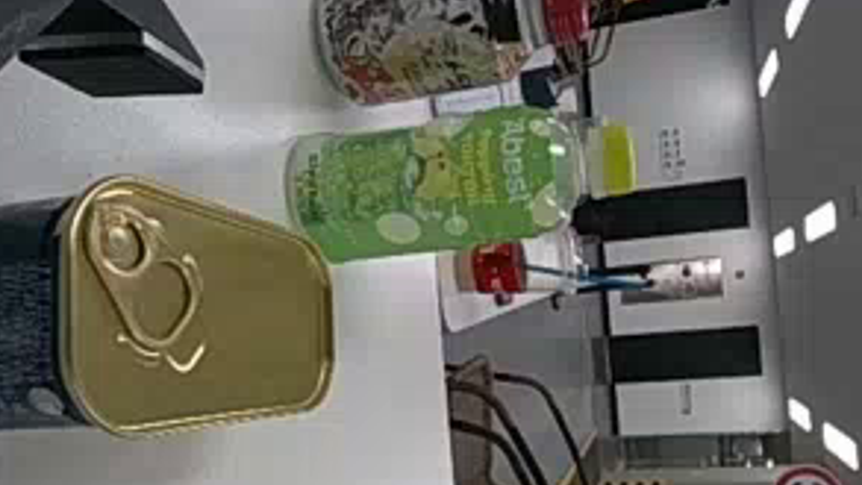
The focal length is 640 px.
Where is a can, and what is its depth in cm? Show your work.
Position in the image: (151, 298)
Endpoints: (152, 183), (152, 433)
Size in the image = 433 - 183 = 250 px
Real size: about 5.6 cm
Depth = focal length * real size / size in the image = 640 * 5.6 / 250 = 14.3 cm
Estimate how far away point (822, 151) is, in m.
5.886
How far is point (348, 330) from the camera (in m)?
0.331
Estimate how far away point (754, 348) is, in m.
8.173
